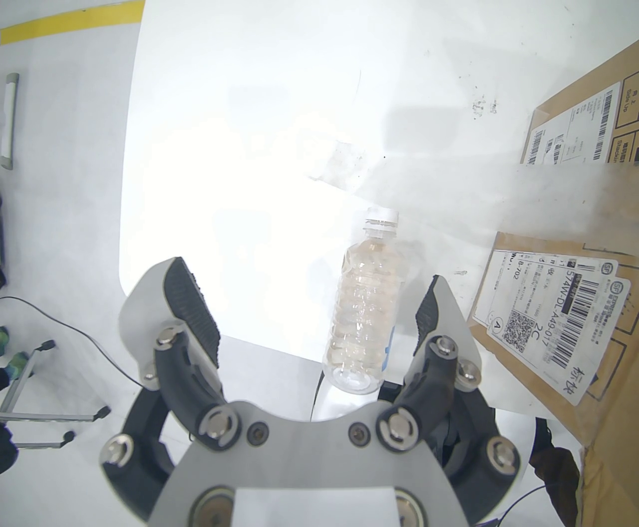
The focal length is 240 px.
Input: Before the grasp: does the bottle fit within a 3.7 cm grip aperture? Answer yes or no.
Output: No.
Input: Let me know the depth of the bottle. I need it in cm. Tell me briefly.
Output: The depth is 22.0 cm.
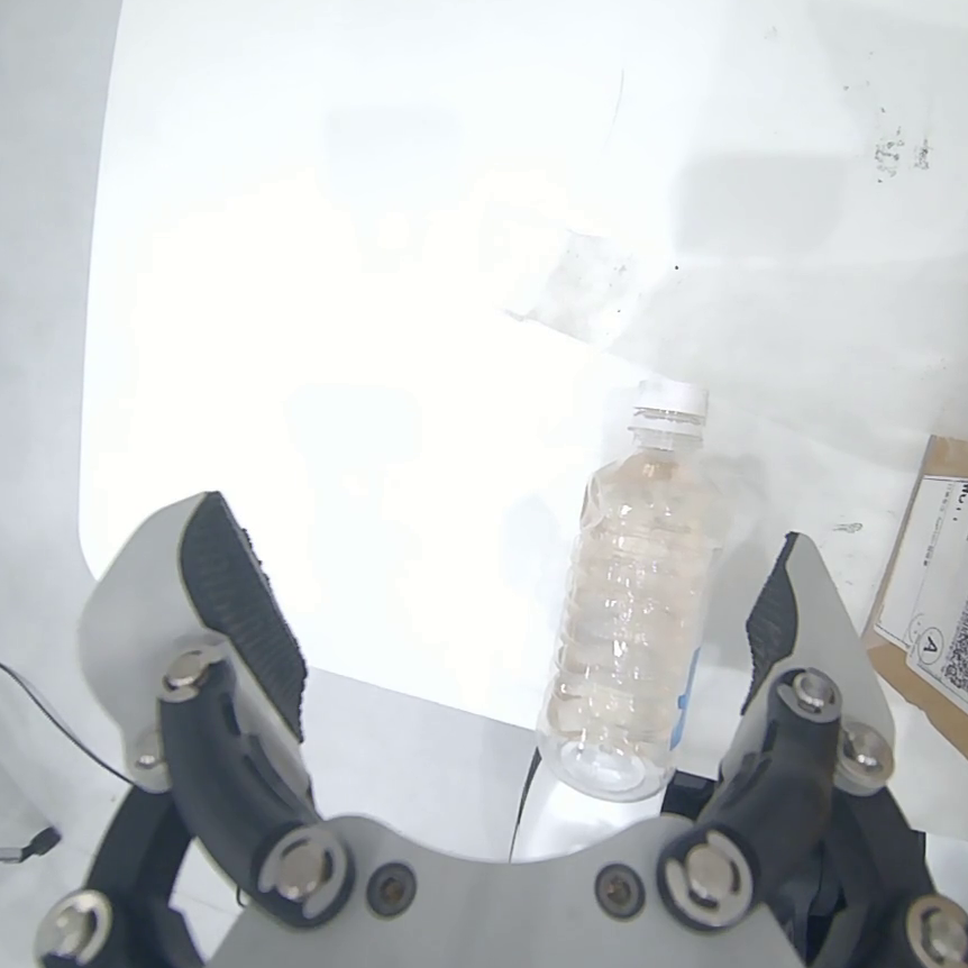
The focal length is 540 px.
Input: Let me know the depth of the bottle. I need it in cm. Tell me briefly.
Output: The depth is 22.0 cm.
